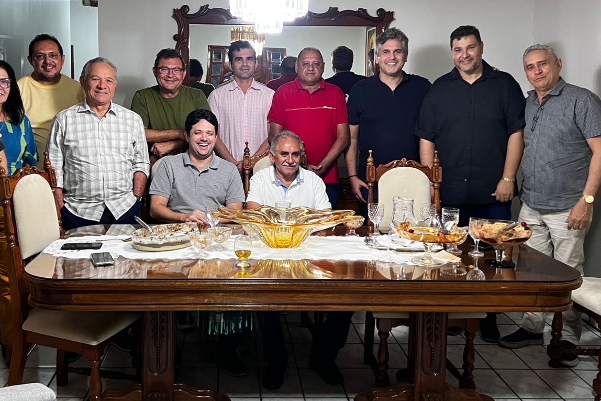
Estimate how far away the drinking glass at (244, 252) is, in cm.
233.8
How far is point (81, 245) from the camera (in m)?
2.529
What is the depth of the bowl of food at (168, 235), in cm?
252.7
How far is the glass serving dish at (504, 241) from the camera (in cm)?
239.6
